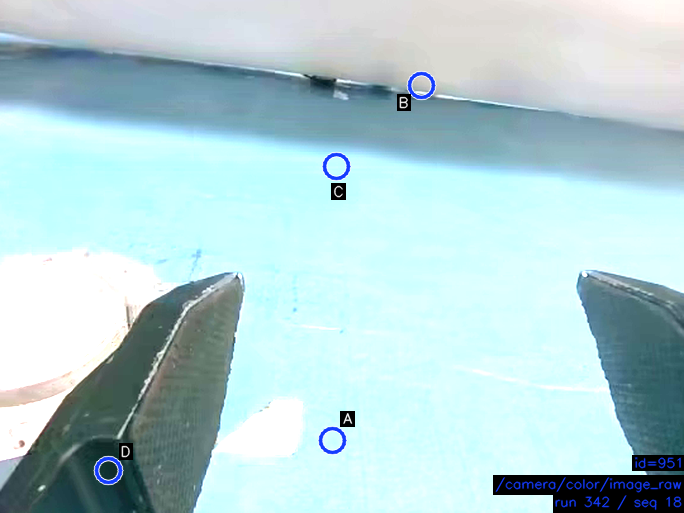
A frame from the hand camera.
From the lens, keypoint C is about 42.4 centimetres away.
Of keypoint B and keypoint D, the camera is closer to keypoint D.
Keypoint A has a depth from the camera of 19.8 centimetres.
